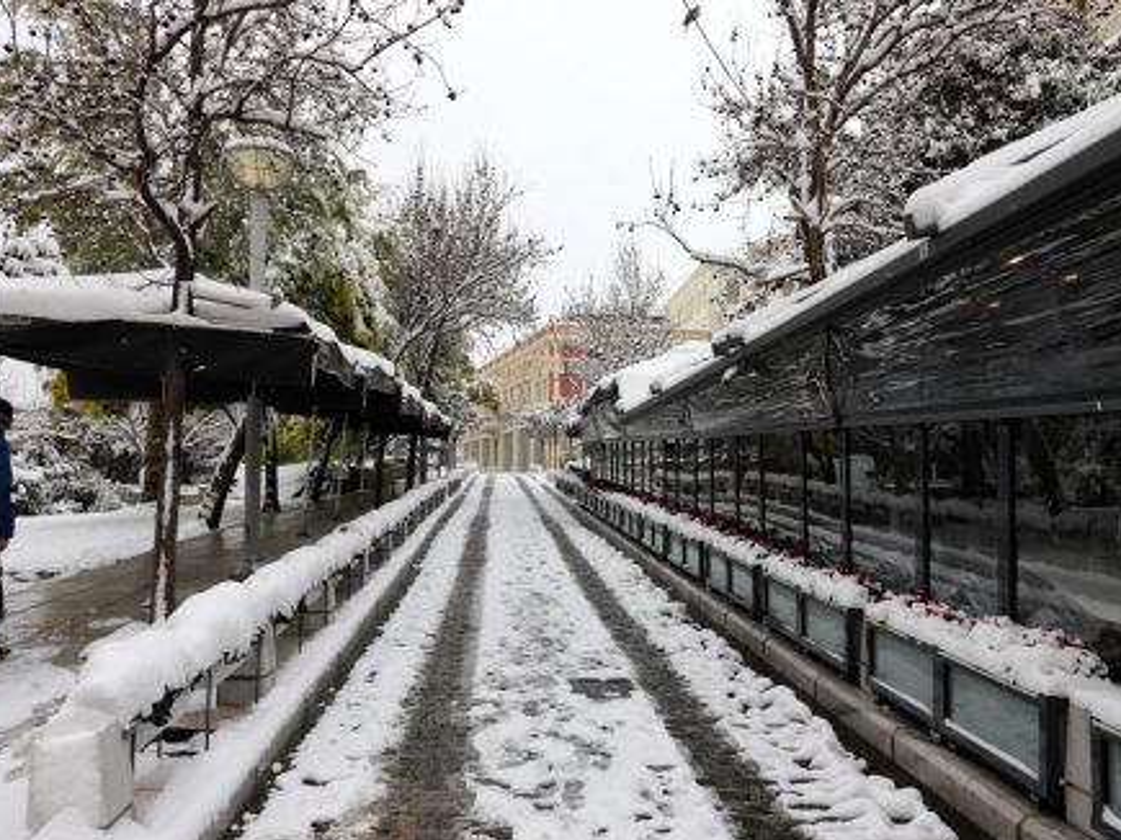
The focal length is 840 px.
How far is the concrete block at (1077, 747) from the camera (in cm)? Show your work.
Opposite edges: (1079, 704), (1078, 788)
True size ≈ 36.9 cm
Size in the image = √((1079 - 1078)² + (788 - 704)²) = 84 px
Distance from the camera = focal length · true size / size in the image = 840 · 36.9 / 84 = 369.0 cm
